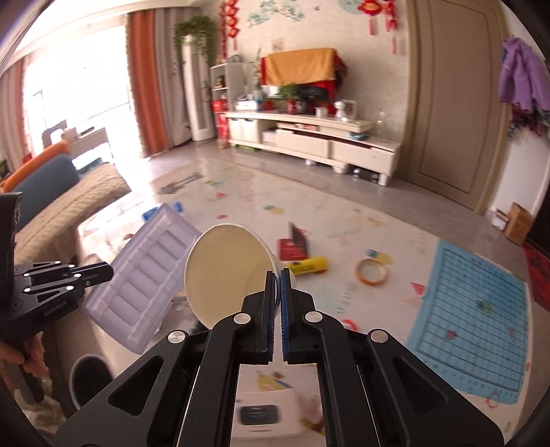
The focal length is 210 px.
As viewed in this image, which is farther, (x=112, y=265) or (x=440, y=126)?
(x=440, y=126)

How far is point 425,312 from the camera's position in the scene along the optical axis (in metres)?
0.281

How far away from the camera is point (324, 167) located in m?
1.869

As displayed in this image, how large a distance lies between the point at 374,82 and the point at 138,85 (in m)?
2.842

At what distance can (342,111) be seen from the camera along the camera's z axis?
1.562 m

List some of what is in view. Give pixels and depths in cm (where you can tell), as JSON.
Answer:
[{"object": "cardboard box", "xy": [515, 221]}, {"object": "blue grid mat", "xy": [471, 313]}, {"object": "quilted beige sofa", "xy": [68, 203]}, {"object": "orange cloth", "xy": [302, 68], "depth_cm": 147.8}, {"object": "white bin", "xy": [90, 378]}, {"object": "cream TV cabinet", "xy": [311, 139], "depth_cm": 174.7}]

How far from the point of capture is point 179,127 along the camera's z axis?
2663 mm

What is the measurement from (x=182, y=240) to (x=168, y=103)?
3117 mm

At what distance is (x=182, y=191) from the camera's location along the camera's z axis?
0.660 m

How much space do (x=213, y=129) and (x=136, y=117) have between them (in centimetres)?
119.0

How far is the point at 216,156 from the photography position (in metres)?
2.301

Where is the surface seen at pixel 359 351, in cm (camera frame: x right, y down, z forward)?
(3.0, 4.7, 6.3)

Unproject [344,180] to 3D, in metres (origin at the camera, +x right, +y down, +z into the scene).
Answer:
(0.547, -0.363, 1.667)

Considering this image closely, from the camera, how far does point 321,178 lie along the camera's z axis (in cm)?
168.9

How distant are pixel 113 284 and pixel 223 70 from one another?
9.165 feet

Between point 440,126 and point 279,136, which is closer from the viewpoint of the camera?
point 440,126

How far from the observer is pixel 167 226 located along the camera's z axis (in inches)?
9.39

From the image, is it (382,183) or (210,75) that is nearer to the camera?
(382,183)
